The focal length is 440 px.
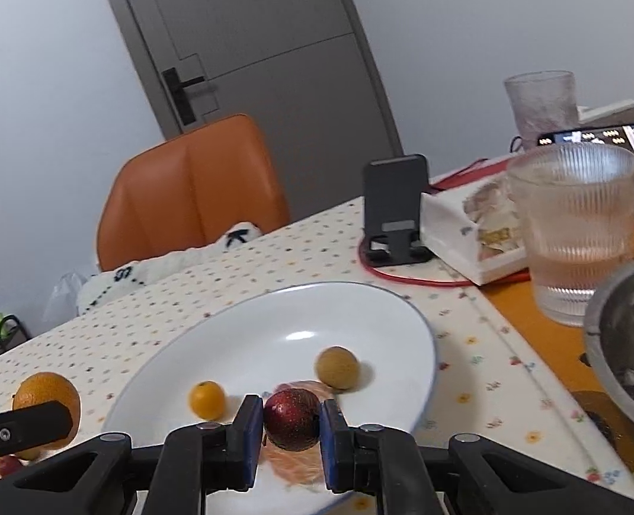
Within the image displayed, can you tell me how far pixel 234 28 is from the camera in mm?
1536

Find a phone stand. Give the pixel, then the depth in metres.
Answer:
(394, 207), 0.410 metres

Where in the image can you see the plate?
(359, 319)

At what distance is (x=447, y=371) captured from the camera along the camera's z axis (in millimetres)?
246

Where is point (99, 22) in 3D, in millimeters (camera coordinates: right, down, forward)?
(-829, -951, 1413)

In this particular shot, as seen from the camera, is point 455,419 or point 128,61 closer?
point 455,419

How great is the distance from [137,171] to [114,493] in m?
0.935

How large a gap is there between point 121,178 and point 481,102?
911 mm

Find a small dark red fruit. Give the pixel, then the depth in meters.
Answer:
(291,418), 0.123 meters

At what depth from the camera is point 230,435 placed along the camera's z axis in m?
0.097

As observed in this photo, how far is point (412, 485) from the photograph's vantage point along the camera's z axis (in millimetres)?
69

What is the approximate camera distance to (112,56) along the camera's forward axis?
1.475 metres

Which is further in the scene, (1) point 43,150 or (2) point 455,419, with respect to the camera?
(1) point 43,150

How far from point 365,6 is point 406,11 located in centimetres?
32.9

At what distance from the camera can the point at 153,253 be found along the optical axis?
0.908 metres

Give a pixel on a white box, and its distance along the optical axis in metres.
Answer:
(471, 242), 0.295 metres

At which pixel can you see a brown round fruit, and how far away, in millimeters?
(336,367), 248 millimeters

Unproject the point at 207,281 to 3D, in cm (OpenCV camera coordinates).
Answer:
(-12.9, 2.7, 50.9)

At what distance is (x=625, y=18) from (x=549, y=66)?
25.7cm

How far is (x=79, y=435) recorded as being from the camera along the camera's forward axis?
0.302m

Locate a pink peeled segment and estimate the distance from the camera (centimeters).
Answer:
[298,461], 19.8 centimeters

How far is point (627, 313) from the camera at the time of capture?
0.614 ft

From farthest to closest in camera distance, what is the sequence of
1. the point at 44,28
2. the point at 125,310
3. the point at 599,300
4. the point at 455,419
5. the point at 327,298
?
the point at 44,28 → the point at 125,310 → the point at 327,298 → the point at 455,419 → the point at 599,300
